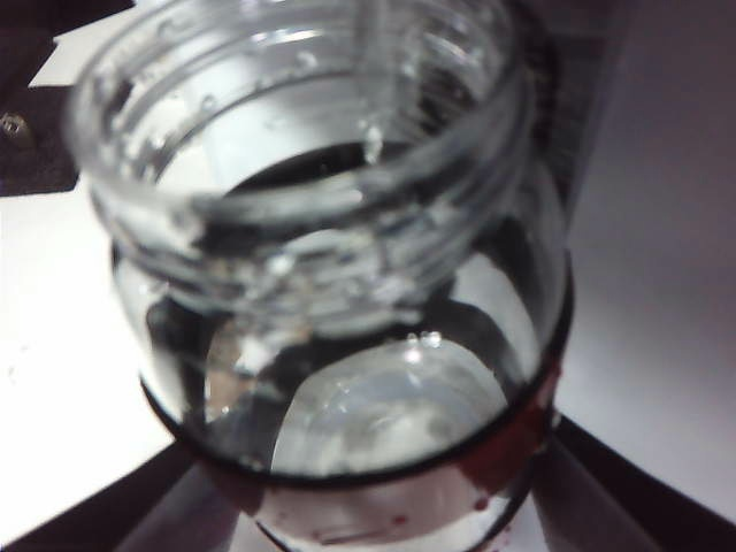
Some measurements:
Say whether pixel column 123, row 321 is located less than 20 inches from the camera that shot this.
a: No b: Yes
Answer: b
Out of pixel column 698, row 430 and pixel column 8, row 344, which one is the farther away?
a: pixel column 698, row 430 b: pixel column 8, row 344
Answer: b
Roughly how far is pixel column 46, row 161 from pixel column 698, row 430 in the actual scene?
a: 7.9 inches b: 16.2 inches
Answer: b
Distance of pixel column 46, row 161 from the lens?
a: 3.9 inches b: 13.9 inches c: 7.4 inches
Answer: b
